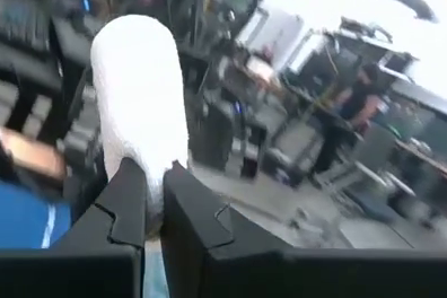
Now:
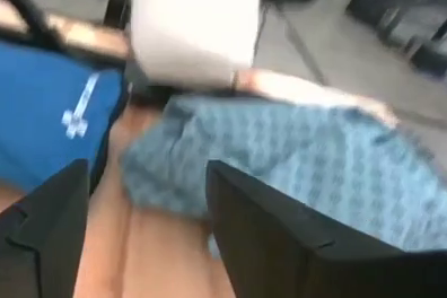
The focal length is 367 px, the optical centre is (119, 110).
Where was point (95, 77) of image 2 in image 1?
[53, 212]
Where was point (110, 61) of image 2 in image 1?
[48, 181]
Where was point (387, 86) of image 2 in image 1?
[238, 181]
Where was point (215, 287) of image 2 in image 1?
out of view
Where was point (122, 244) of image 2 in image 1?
out of view
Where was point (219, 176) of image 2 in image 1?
on the gripper
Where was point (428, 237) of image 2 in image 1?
out of view
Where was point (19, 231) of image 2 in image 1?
on the gripper
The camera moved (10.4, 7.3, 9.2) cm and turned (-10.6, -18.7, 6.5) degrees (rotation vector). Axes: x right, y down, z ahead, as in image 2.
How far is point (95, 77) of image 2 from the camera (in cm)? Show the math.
In image 1: (53, 212)
Lens distortion: small
With the camera's turn undone = (53, 212) rotated by (10.6, 18.7, -6.5) degrees = (182, 141)
Shift in x = 182 - 95 = 87 px
Pixels from centre = 182 - 119 = 63 px
Depth = (focal length · move right - pixels from centre · move ahead) / shift = (367 · 10.4 - 63 · 9.2) / 87 = (3816.8 - 579.6) / 87 = 3237.2 / 87 = 37.2 cm
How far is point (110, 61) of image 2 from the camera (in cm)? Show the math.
In image 1: (48, 181)
Lens distortion: small
With the camera's turn undone = (48, 181) rotated by (10.6, 18.7, -6.5) degrees = (174, 112)
Shift in x = 174 - 110 = 64 px
Pixels from centre = 174 - 119 = 55 px
Depth = (focal length · move right - pixels from centre · move ahead) / shift = (367 · 10.4 - 55 · 9.2) / 64 = (3816.8 - 506) / 64 = 3310.8 / 64 = 51.7 cm
